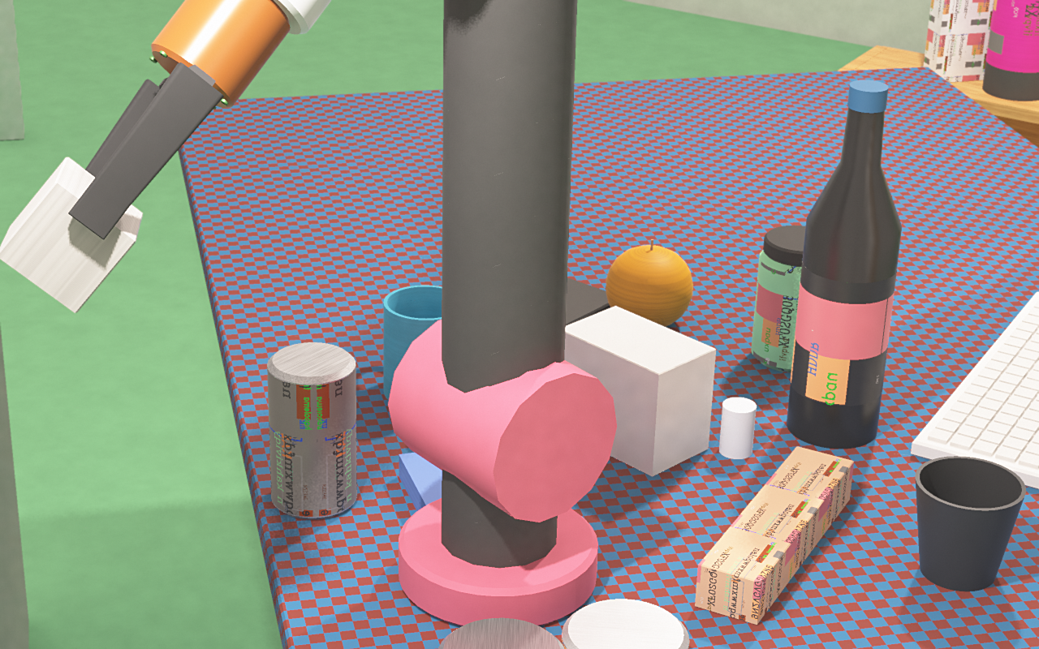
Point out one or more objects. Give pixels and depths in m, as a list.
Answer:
- box (773, 535): 1.401 m
- cup (963, 532): 1.377 m

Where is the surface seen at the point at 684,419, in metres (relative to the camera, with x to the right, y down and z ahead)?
(0.132, 0.076, 1.551)

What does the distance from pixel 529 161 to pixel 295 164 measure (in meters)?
0.974

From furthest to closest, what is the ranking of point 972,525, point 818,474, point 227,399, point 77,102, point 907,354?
point 77,102 → point 227,399 → point 907,354 → point 818,474 → point 972,525

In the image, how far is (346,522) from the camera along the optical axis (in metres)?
1.471

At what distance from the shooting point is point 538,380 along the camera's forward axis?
1.282 m

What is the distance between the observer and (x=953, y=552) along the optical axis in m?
1.389

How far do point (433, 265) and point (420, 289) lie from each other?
254mm

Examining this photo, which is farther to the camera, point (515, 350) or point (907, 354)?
point (907, 354)

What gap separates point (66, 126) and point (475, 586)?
3.288 meters

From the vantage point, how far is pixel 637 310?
1761mm

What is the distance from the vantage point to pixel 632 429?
1.546 meters

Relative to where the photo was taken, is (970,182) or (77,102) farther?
(77,102)

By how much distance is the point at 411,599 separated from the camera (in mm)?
1368

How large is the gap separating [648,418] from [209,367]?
74.73 inches

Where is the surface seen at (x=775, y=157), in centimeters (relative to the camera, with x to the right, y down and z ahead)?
(29.5, -19.2, 222.5)

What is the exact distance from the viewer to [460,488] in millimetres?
1338

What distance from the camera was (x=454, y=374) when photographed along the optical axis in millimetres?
1306
